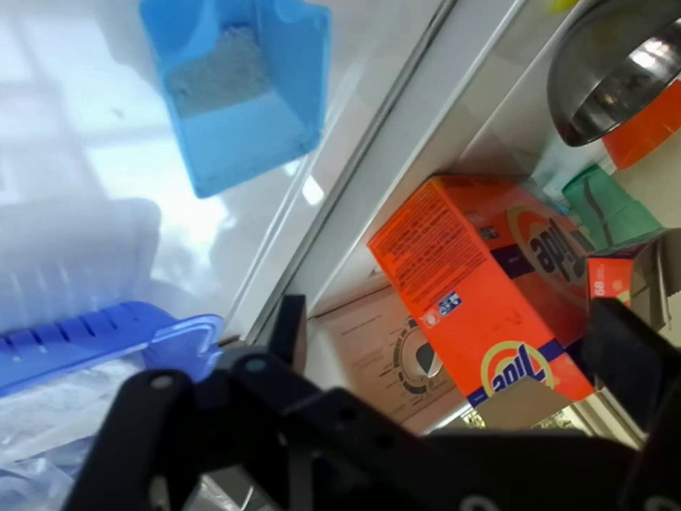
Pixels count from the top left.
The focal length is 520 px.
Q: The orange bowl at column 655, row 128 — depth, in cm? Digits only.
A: 59.3
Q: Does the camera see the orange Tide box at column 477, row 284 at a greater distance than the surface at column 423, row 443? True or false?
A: True
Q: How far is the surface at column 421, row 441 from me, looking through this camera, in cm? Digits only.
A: 8.4
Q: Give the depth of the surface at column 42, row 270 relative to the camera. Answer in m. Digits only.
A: 0.271
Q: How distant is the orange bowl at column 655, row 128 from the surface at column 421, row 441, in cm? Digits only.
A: 64.0
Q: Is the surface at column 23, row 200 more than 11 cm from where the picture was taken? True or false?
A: True
